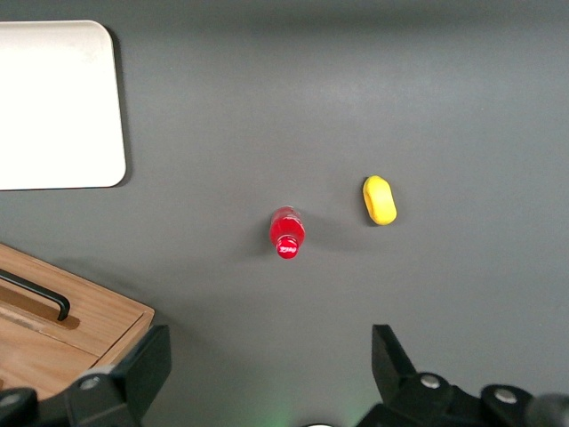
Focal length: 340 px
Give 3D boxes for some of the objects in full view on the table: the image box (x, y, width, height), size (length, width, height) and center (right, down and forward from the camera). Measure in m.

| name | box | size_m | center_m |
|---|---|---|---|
| red bottle | [269, 206, 36, 53] | [0.050, 0.046, 0.164] | [0.003, 0.023, 0.539] |
| yellow object | [363, 175, 34, 50] | [0.080, 0.043, 0.051] | [0.160, -0.025, 0.591] |

